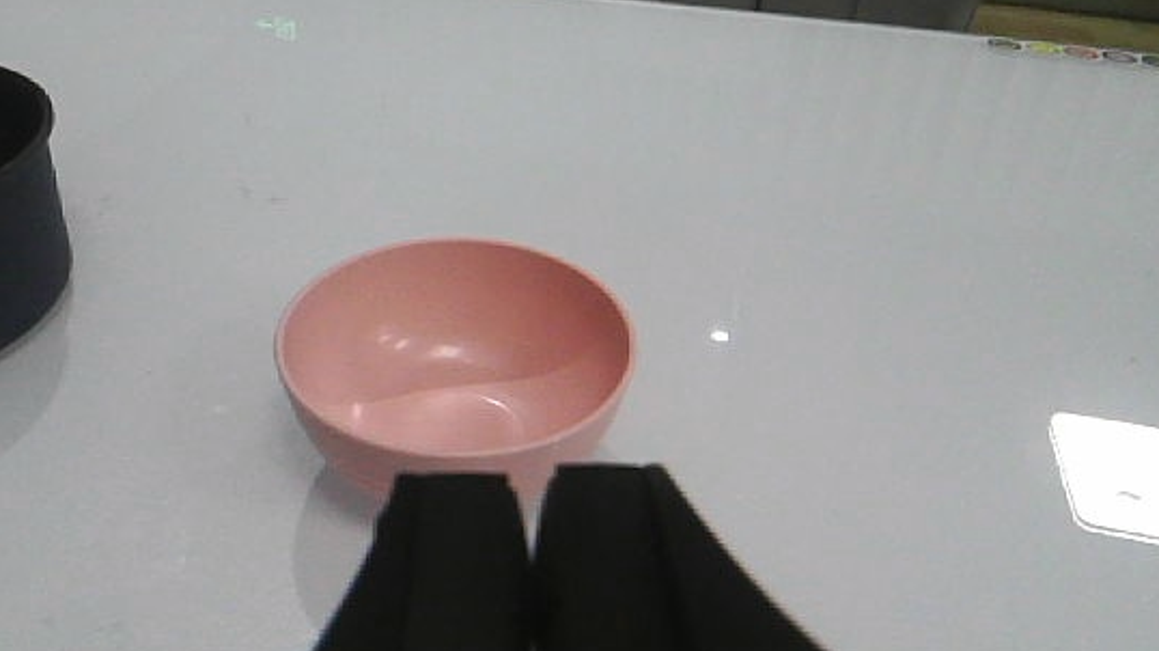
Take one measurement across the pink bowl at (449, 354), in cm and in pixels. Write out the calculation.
Physical size ≈ 13.0 cm
Edges: (278, 367), (630, 367)
Size in pixels = 630 - 278 = 352 px
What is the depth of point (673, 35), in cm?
82.9
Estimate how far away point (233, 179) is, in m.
0.613
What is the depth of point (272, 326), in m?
0.496
